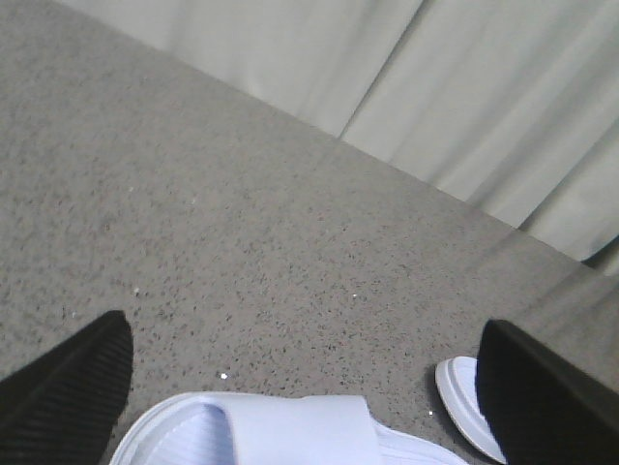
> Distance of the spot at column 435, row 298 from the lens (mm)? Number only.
508
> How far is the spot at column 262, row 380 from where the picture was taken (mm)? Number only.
309
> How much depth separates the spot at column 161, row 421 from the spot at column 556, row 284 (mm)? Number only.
522
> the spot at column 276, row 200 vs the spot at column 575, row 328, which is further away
spot at column 575, row 328
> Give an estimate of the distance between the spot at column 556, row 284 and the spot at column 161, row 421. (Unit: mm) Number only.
692
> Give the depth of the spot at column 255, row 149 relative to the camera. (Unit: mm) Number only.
529
